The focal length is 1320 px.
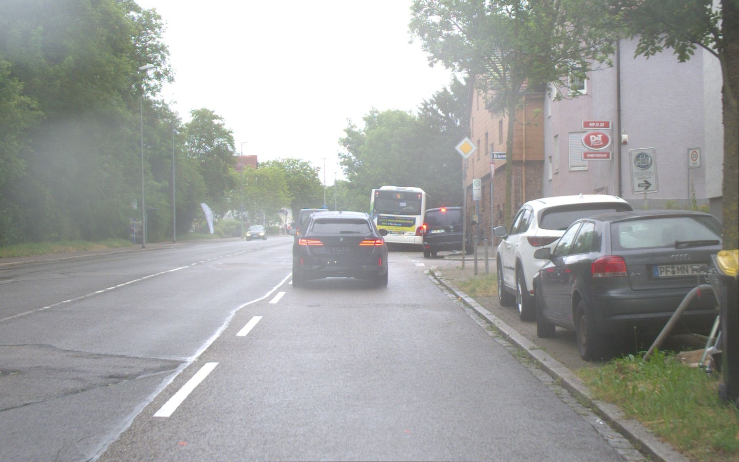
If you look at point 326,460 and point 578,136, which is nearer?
point 326,460

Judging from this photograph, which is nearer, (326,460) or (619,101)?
(326,460)

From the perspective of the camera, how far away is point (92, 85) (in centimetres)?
5949

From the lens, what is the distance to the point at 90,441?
8308 millimetres

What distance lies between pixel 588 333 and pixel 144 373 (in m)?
4.37

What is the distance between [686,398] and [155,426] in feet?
12.1

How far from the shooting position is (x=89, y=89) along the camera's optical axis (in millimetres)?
60302

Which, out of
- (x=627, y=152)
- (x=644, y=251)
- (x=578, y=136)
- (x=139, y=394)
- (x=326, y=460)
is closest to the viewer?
(x=326, y=460)

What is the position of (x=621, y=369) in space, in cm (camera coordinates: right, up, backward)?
(218, -122, -1131)

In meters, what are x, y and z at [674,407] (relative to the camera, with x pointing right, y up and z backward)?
(2.13, -1.24, -9.14)

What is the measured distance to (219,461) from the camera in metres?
7.81

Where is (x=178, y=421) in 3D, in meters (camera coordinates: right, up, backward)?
(-1.32, -1.35, -9.19)

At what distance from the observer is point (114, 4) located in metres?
60.6

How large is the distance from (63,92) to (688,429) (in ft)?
163

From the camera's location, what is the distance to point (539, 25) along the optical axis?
24401 millimetres

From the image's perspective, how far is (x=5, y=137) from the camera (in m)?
47.2

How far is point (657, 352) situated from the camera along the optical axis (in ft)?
38.5

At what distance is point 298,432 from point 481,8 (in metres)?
16.8

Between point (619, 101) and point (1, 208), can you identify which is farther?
point (1, 208)

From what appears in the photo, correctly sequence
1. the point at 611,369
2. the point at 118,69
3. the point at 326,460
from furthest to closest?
the point at 118,69, the point at 611,369, the point at 326,460

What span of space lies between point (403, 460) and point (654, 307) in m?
5.18

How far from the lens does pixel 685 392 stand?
941 cm

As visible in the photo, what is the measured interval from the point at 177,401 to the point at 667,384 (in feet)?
12.2
